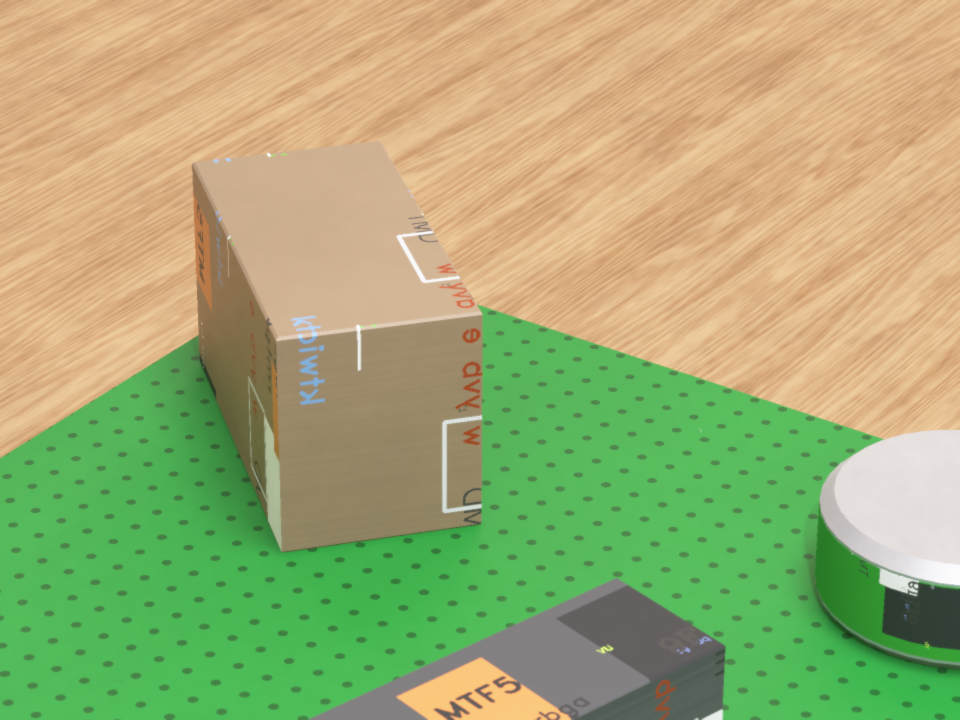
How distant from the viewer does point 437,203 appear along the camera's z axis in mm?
2691

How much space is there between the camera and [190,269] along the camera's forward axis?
259.3 cm

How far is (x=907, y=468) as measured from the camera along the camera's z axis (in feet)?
3.412

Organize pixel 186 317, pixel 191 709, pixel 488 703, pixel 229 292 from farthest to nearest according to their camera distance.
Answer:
pixel 186 317, pixel 229 292, pixel 191 709, pixel 488 703

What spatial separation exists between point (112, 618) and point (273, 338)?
95mm

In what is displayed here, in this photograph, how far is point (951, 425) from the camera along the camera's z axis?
2.397 metres

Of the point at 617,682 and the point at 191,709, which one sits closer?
the point at 617,682

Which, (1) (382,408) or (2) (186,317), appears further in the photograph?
(2) (186,317)

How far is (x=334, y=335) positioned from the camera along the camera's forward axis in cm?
103.1

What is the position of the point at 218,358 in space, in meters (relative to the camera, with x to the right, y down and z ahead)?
(-0.084, 0.000, 1.129)

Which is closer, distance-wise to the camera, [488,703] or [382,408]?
[488,703]

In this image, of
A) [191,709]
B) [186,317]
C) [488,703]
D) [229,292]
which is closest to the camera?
[488,703]

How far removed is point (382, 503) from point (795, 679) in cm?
14.2

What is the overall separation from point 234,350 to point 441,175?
1.642 m

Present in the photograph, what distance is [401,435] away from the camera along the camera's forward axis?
1054 mm

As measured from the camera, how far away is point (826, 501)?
102.8cm

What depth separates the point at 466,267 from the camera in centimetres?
259.8

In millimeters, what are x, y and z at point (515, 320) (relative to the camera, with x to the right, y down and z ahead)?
(12, -13, 1193)

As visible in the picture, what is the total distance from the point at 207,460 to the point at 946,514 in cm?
24.0

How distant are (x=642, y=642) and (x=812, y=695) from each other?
7.4 centimetres

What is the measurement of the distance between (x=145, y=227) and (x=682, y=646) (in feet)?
5.719

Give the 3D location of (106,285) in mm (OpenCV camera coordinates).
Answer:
(-273, -54, 2571)

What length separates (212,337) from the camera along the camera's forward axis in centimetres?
113.5
